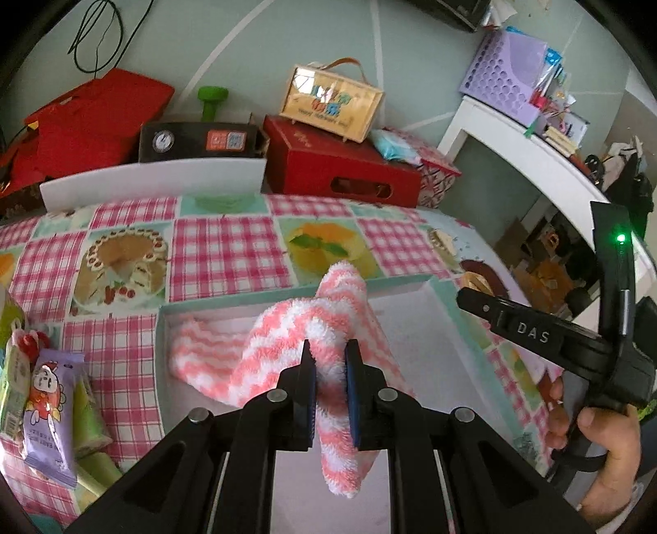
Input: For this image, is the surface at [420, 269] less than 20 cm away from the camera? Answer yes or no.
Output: no
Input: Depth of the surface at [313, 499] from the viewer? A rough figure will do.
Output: 13 cm
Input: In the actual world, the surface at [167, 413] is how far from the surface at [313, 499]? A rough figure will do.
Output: 12 cm
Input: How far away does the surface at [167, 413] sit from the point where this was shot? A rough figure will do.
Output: 13 cm
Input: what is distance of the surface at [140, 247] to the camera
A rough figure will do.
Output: 22 cm
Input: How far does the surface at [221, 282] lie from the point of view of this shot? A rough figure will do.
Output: 23 cm
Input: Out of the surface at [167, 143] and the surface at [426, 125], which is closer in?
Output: the surface at [167, 143]
